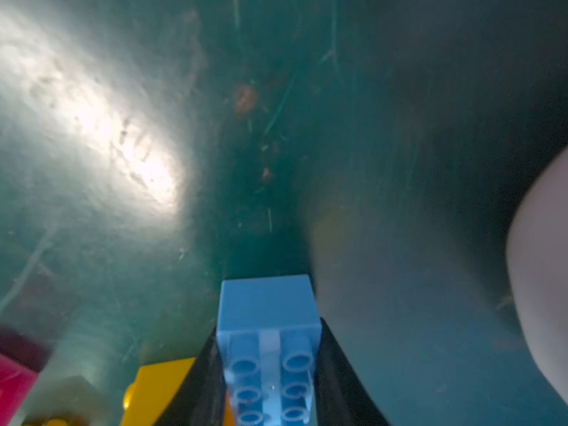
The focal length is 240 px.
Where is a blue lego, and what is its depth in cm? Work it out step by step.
Pixel: (268, 333)
Edge pixels: (219, 350), (317, 350)
Size in pixels = 317 - 219 = 98 px
Physical size ~ 3.1 cm
Depth = focal length * physical size / size in pixels = 240 * 3.1 / 98 = 7.6 cm
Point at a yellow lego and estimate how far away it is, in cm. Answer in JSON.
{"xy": [152, 391], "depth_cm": 9.6}
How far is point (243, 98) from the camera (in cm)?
6.0
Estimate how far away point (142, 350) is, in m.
0.10
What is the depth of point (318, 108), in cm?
6.3
